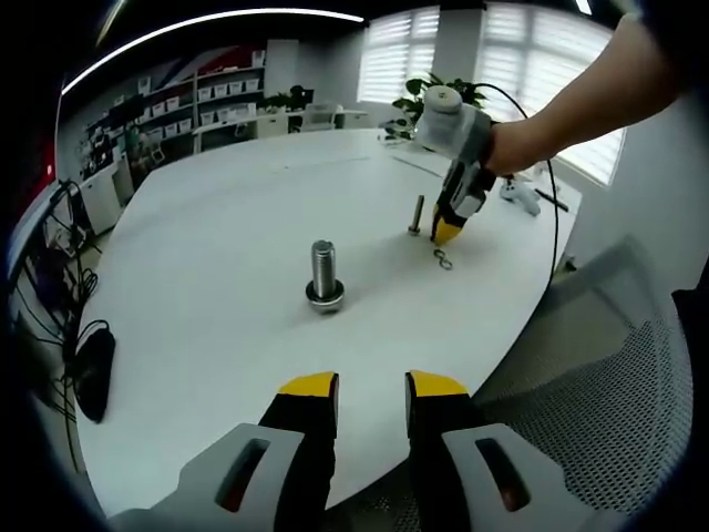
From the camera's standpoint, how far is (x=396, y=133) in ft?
2.595

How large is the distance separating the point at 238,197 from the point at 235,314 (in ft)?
0.966

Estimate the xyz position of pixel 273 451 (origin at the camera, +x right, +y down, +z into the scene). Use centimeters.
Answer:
(-2.8, 5.4, 5.0)

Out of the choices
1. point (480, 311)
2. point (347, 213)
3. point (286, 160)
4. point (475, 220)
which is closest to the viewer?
point (480, 311)

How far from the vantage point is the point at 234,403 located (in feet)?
0.459

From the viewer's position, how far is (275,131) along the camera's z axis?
2525mm

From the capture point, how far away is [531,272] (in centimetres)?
30.2

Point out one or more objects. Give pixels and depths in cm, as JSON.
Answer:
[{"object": "stud", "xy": [417, 213], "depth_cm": 31.7}]

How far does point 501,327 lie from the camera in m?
0.220

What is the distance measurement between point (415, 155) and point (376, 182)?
0.369 m

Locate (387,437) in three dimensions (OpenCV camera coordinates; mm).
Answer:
(14, 120, 138)

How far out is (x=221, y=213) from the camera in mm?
351

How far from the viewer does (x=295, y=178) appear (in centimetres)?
48.0

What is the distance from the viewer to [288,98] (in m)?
2.853

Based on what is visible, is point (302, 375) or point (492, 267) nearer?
point (302, 375)

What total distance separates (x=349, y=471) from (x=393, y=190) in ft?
1.534

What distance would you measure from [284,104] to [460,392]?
409.4 centimetres

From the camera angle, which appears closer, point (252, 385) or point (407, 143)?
point (252, 385)
